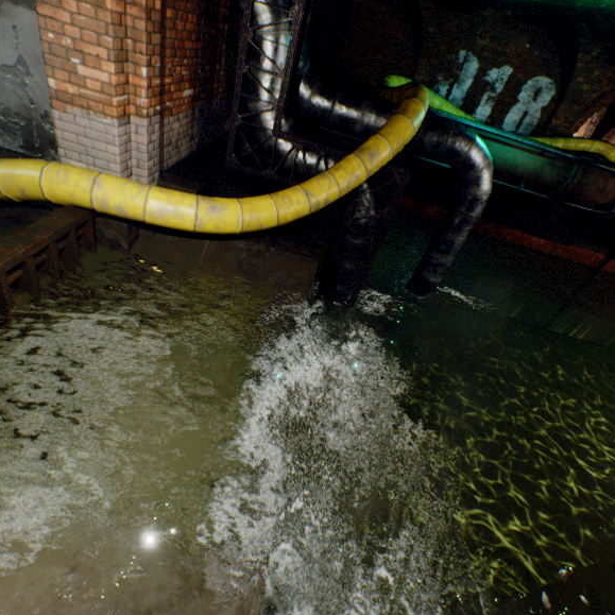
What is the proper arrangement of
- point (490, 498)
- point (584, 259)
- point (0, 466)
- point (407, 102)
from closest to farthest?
point (0, 466)
point (407, 102)
point (490, 498)
point (584, 259)

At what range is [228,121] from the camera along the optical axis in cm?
687

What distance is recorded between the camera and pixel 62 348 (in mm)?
3097

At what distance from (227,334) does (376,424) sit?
7215 mm

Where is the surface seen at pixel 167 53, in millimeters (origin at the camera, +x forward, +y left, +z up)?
(3751, 1601, 2904)

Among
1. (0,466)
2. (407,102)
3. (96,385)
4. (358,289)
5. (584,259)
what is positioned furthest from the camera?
(584,259)

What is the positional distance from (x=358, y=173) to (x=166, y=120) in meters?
2.55

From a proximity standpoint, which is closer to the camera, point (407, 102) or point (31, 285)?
point (31, 285)

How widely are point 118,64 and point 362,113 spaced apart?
3.73 m

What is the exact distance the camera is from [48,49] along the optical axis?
2975mm

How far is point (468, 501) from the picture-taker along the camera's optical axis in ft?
27.7

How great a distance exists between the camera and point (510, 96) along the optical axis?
11476 millimetres

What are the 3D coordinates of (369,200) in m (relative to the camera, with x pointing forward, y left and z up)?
(5.40, -0.99, 1.73)

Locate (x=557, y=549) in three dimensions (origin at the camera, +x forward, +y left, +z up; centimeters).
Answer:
(803, -567, -549)

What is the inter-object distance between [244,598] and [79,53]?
14.6 ft

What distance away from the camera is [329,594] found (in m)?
6.32

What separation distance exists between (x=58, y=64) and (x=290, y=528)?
7.72 meters

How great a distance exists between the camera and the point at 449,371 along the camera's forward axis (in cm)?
1229

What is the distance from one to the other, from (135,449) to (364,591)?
611 centimetres

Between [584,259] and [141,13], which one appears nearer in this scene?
[141,13]

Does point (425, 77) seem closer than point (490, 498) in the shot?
No

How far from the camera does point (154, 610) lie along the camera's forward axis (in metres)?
1.85

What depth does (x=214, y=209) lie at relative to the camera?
3.72 meters
